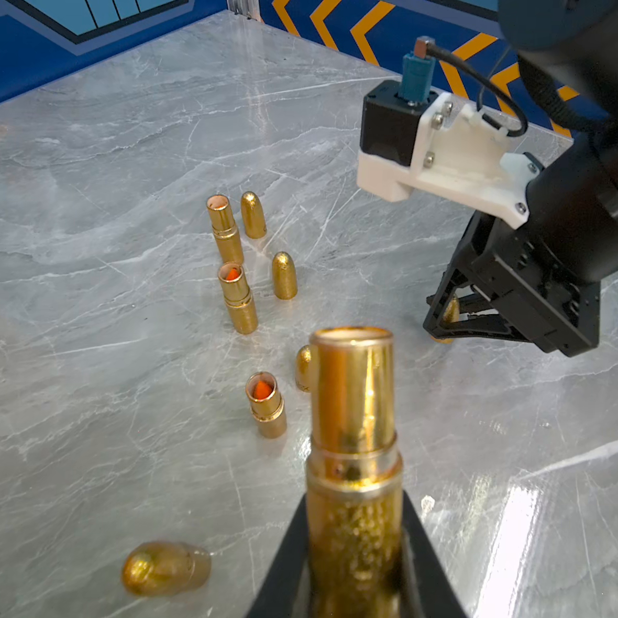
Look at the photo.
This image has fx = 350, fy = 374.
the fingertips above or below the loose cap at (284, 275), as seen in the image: below
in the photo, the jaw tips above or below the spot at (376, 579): above
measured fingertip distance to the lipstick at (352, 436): 4.3 cm
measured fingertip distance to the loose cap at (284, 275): 19.8 cm
